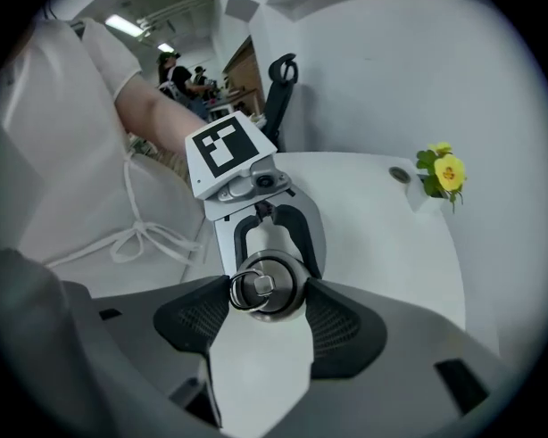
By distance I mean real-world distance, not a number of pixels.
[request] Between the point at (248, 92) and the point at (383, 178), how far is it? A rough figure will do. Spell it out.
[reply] One thousand nine hundred eighty-one millimetres
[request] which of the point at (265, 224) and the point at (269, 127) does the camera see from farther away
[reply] The point at (269, 127)
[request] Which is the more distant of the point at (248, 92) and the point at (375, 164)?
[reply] The point at (248, 92)
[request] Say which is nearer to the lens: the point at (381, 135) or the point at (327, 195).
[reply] The point at (327, 195)
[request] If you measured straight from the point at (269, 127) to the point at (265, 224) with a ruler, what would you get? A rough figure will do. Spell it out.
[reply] Six hundred eight millimetres
